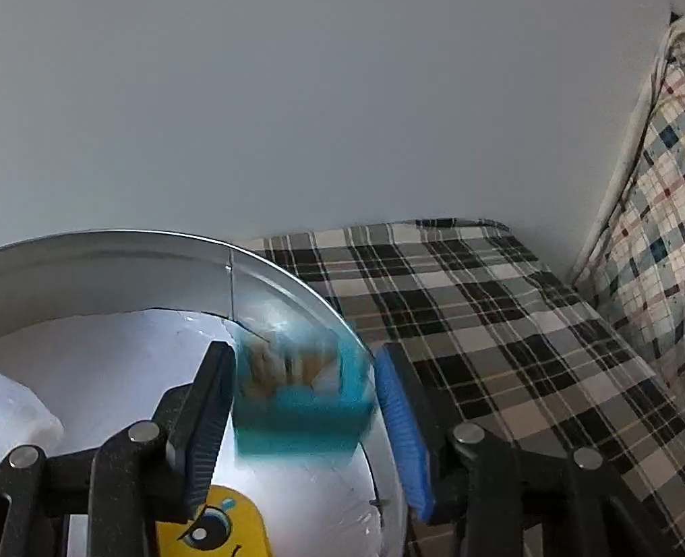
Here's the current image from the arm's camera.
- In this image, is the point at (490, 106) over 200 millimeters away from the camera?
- yes
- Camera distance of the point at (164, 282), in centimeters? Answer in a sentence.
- The distance from the camera to the point at (164, 282) is 23.0 centimeters.
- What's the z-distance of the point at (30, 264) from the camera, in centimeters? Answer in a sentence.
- Relative to the camera, the point at (30, 264) sits at a depth of 19.5 centimeters.
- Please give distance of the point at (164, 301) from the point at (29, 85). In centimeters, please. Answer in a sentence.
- A straight line from the point at (164, 301) to the point at (29, 85) would be 20.2 centimeters long.
